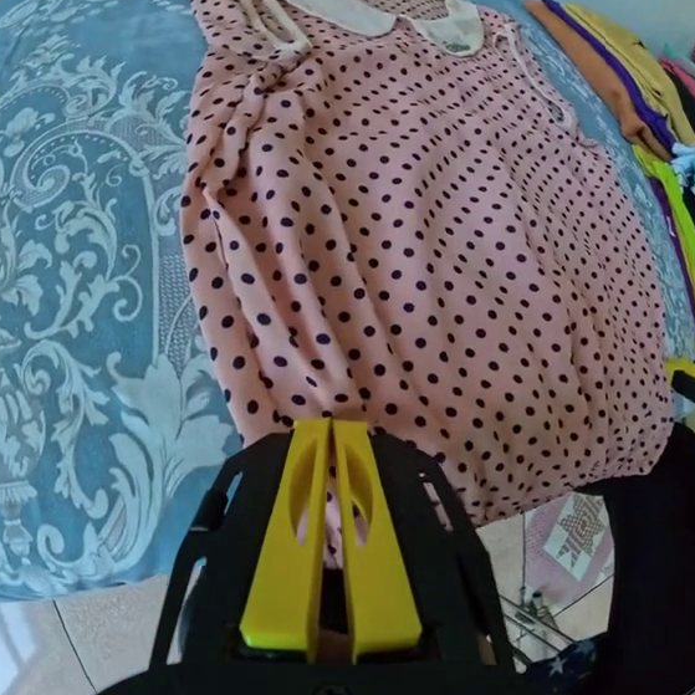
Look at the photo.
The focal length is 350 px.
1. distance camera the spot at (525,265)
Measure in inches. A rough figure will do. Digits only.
12
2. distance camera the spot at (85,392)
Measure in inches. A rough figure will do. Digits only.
7
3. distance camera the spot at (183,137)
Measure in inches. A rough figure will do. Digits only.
10
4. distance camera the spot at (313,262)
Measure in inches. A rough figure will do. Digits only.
10
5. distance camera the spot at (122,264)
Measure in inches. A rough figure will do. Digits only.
9
